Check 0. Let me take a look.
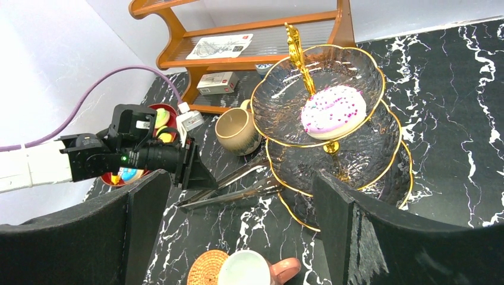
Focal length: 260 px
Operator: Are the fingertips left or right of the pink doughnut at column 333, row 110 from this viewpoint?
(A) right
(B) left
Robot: B
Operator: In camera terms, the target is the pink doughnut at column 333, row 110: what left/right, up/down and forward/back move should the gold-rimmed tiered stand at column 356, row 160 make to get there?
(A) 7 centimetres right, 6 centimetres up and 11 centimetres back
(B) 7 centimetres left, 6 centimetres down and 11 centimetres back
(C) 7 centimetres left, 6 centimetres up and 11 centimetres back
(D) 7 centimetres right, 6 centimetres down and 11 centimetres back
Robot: C
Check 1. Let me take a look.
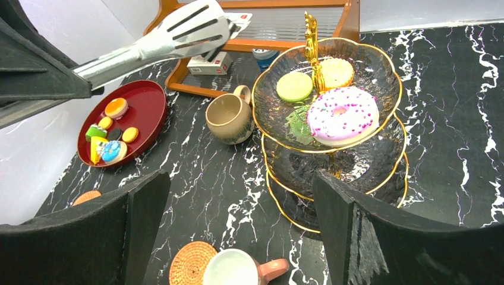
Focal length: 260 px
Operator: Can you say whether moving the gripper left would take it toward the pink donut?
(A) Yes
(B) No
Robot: B
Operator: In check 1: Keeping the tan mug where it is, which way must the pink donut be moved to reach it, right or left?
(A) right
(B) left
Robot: B
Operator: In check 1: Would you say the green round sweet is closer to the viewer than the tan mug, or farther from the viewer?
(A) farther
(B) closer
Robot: B
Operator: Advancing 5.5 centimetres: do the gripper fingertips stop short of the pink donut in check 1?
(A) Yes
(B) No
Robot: A
